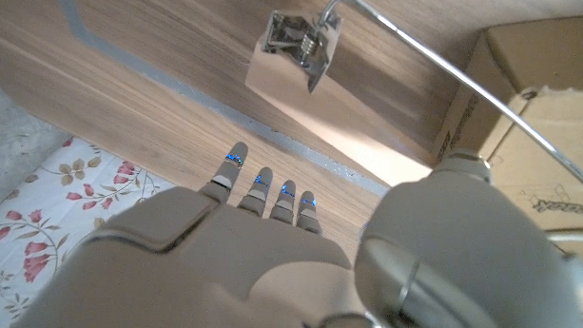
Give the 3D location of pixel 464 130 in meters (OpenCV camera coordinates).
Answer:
(0.107, -0.019, 0.131)

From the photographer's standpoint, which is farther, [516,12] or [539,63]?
[516,12]

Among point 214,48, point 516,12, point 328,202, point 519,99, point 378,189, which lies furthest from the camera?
point 328,202

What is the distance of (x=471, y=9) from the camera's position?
126 millimetres

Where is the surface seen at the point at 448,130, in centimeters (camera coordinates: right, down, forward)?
(11.8, -2.3, 16.0)

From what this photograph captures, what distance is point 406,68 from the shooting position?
0.518 ft

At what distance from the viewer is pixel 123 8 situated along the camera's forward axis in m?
0.193

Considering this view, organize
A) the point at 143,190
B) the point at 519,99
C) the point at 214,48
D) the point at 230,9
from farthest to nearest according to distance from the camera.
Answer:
the point at 143,190, the point at 214,48, the point at 230,9, the point at 519,99

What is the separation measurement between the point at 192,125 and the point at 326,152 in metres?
0.178

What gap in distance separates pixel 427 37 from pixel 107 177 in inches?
21.67

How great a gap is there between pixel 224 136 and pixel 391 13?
0.211 m

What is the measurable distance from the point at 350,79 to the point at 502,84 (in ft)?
0.316

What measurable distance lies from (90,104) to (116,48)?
14.8 cm

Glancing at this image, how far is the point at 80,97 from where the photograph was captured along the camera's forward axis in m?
0.313

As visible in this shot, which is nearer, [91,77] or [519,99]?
[519,99]

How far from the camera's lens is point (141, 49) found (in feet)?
0.719

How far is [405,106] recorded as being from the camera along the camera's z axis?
0.582 feet

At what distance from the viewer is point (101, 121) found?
345 millimetres

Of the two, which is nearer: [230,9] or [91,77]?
[230,9]

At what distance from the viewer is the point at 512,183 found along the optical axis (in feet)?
0.398

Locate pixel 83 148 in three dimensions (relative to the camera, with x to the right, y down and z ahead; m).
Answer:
(-0.422, -0.028, 0.429)

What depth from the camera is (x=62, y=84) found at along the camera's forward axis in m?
0.305

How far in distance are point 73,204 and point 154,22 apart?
38.7 cm
